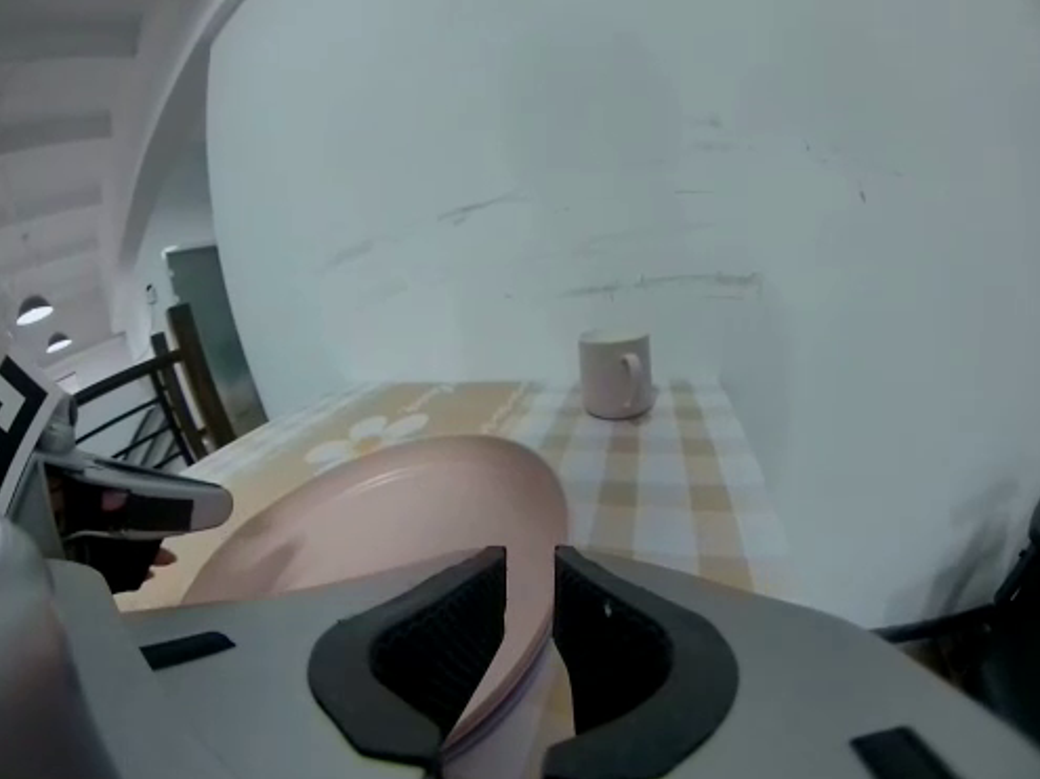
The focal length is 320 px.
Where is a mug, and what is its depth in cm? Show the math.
Pixel: (612, 364)
Edges: (617, 332), (617, 418)
Size in the image = 418 − 332 = 86 px
True size ≈ 9.6 cm
Depth = focal length × true size ÷ size in the image = 320 × 9.6 ÷ 86 = 35.7 cm
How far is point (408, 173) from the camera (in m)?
0.464
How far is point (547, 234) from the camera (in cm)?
42.9
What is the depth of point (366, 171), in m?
0.488
